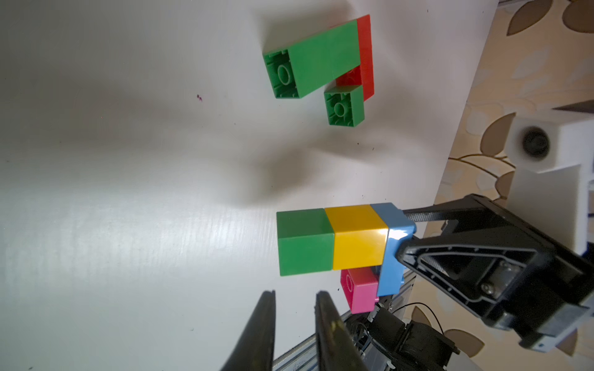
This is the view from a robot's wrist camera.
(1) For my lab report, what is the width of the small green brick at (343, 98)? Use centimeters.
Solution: about 4 centimeters
